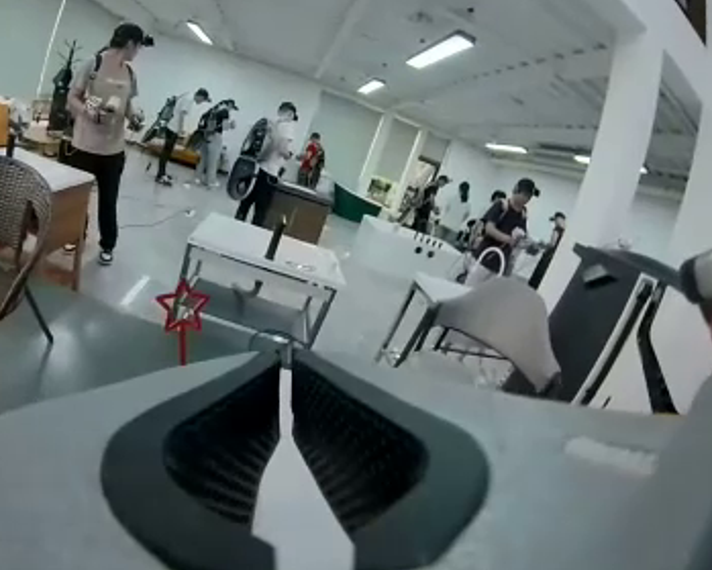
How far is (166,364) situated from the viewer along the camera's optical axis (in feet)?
3.811

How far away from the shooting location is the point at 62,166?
1.120 meters

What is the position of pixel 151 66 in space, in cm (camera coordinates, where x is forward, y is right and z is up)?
(339.4, -325.6, 342.5)

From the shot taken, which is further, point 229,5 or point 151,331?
point 229,5

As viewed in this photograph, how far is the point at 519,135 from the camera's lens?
4540 mm

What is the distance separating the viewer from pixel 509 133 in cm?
454.1

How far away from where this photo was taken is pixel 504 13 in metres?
1.933

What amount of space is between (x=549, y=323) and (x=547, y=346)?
0.954ft

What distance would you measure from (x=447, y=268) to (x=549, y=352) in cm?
348.6

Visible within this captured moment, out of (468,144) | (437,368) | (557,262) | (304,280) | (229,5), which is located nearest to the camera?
(437,368)

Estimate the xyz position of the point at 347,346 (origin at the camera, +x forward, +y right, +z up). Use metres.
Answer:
(2.466, -0.058, -0.478)

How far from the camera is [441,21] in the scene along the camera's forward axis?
238.6cm

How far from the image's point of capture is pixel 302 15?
2.945 metres

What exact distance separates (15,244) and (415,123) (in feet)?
16.148

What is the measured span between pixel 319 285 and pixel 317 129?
12.399ft

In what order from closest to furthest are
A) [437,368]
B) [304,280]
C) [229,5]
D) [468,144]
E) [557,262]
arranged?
[437,368] < [304,280] < [557,262] < [229,5] < [468,144]

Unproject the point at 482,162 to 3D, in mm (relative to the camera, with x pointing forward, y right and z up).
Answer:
(4835, 2195, 1940)

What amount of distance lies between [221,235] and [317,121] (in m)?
3.729

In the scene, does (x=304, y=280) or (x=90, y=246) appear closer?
(x=304, y=280)

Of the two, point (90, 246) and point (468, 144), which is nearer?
point (90, 246)

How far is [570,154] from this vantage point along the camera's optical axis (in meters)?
4.446

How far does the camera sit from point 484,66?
3150 mm

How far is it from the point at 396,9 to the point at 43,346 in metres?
3.845
